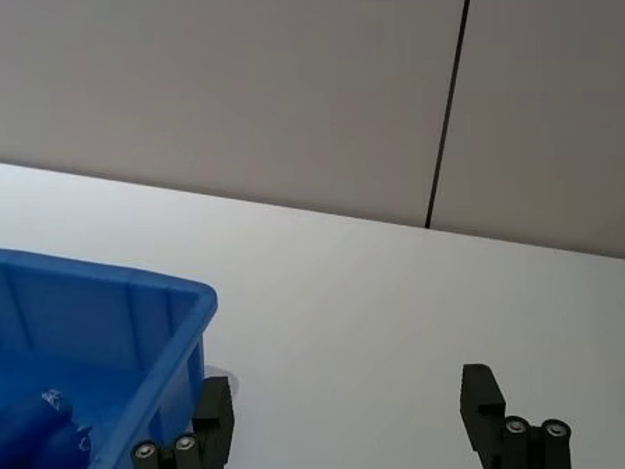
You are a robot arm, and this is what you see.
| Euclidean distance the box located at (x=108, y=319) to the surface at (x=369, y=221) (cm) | 27.1 |
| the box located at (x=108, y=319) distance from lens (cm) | 32.4 |
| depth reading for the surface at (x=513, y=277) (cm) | 45.5 |
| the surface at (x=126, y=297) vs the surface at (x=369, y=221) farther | surface at (x=369, y=221) |
